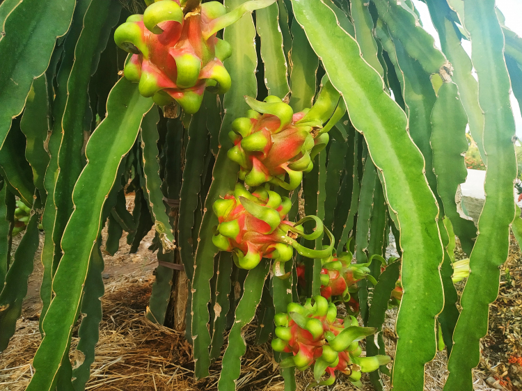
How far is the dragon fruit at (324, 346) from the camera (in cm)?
54.1
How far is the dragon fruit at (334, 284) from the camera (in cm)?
72.2
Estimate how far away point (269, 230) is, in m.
0.447
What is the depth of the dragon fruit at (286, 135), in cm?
43.0
